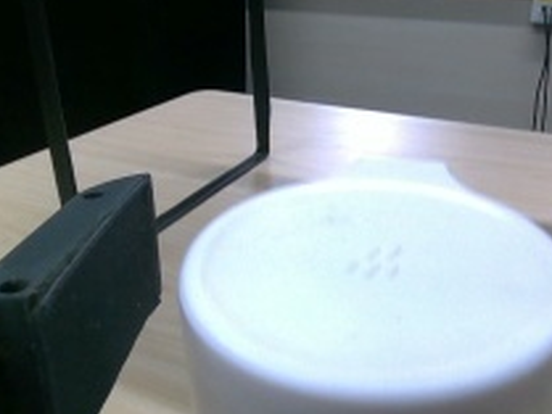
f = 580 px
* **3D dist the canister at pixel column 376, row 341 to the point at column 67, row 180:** 26 centimeters
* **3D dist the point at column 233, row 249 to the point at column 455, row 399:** 4 centimeters
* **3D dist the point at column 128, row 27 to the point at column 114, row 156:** 118 centimeters
